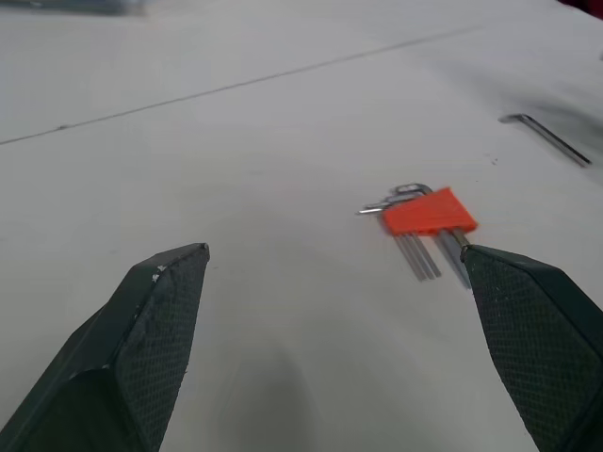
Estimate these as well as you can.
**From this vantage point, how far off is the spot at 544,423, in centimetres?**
6.7

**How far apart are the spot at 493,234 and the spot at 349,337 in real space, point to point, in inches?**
4.5

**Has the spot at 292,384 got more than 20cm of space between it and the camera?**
Nope

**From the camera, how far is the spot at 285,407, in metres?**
0.120

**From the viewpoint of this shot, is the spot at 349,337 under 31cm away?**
Yep

